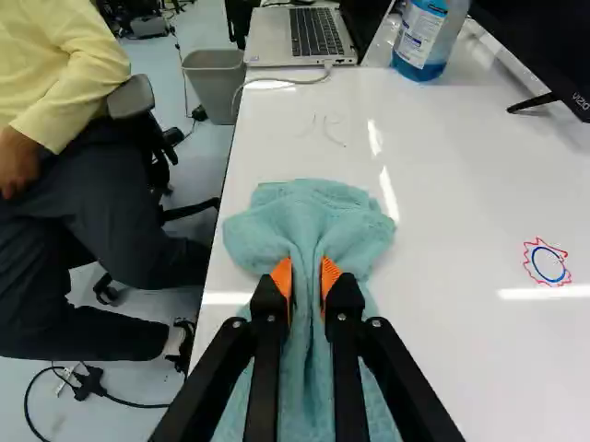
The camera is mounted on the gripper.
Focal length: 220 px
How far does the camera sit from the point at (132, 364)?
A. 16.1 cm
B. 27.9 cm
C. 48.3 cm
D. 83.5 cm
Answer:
D.
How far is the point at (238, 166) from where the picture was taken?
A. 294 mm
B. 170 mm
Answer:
A.
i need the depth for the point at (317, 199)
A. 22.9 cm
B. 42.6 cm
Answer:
A.
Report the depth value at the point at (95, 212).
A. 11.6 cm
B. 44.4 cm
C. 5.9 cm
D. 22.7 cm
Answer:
B.
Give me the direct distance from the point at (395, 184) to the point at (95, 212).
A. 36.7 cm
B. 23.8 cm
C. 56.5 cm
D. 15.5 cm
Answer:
C.
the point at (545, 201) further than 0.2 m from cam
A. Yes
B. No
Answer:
A.
